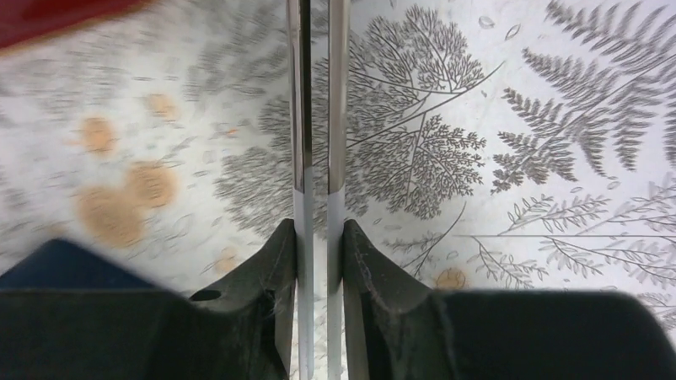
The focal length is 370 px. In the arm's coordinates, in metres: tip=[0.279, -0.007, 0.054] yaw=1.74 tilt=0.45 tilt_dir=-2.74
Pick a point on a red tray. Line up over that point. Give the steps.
Red tray: pixel (19, 8)
Going straight down, the gripper lands at: (332, 175)
Error right in the image: about -0.151 m
Error up in the image: about 0.085 m
Image right, in the arm's axes = (cos(yaw), sin(yaw)) = (cos(1.74), sin(1.74)) = (-0.168, 0.986)
Image up, in the arm's axes = (-sin(yaw), cos(yaw)) = (-0.986, -0.168)
Move = error right * image right + error up * image up = -0.151 * (-0.168, 0.986) + 0.085 * (-0.986, -0.168) = (-0.058, -0.163) m
Target = tip + move = (0.279, -0.007) + (-0.058, -0.163) = (0.221, -0.170) m
Length of the move = sqrt((-0.058)^2 + (-0.163)^2) = 0.173 m
Lined up already (within 0.02 m)? 0.173 >= 0.02, so no
